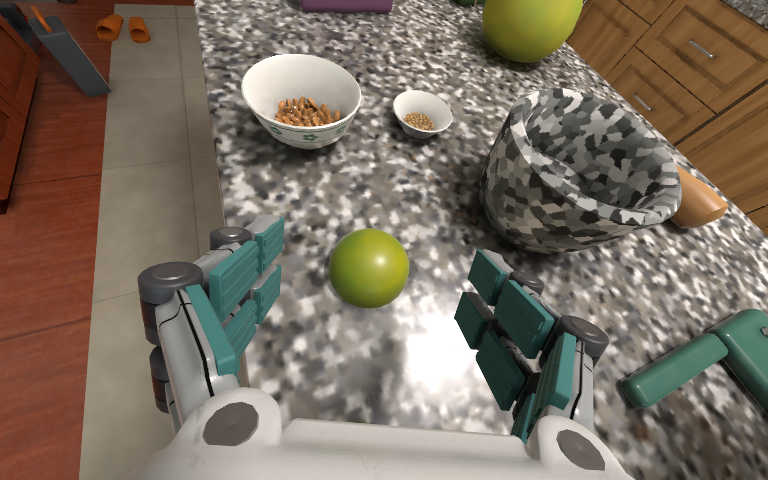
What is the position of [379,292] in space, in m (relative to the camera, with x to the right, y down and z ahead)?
(-0.004, 0.043, 0.219)

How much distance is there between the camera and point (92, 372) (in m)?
0.836

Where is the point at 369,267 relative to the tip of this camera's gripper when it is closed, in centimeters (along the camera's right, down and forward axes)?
(-0.8, 0.1, 6.7)

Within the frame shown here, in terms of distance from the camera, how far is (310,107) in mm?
320

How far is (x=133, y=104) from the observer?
52.65 inches

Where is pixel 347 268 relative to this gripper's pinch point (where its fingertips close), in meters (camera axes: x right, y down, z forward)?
(-0.026, 0.002, 0.069)

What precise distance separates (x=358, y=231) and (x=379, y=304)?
6.5 centimetres

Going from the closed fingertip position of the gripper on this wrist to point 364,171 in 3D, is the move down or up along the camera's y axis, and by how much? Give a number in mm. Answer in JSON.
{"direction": "up", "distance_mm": 98}

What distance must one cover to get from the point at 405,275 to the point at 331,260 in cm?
6.5

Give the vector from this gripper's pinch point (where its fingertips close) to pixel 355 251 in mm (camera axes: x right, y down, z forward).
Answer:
(-20, -12, 72)

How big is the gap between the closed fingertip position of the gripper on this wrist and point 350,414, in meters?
0.118

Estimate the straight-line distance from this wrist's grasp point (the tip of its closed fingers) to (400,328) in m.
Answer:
0.101

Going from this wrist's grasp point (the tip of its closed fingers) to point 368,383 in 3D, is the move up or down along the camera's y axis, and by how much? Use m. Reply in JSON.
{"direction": "down", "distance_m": 0.089}

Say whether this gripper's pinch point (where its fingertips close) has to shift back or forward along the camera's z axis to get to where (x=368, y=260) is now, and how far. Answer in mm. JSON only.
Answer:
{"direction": "forward", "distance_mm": 67}

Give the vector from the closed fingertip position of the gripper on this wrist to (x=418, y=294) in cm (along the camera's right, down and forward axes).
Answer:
(3.5, 2.9, 10.0)

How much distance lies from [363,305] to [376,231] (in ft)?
0.211

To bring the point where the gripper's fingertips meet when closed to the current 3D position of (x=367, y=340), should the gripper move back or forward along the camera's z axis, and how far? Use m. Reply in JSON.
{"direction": "forward", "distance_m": 0.074}

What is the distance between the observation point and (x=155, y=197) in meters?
1.134

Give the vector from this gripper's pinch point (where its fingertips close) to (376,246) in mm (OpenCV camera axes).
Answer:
(-3, -16, 74)

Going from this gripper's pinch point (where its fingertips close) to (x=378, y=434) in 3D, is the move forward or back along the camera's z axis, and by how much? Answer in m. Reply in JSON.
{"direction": "back", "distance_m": 0.098}
